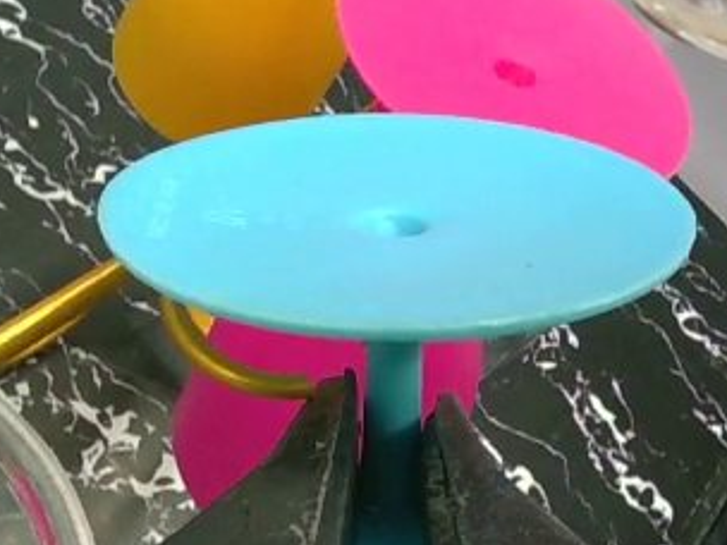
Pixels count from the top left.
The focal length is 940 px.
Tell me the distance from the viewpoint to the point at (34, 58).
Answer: 0.560 m
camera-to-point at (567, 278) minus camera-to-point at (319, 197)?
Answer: -0.025 m
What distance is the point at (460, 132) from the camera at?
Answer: 0.151 m
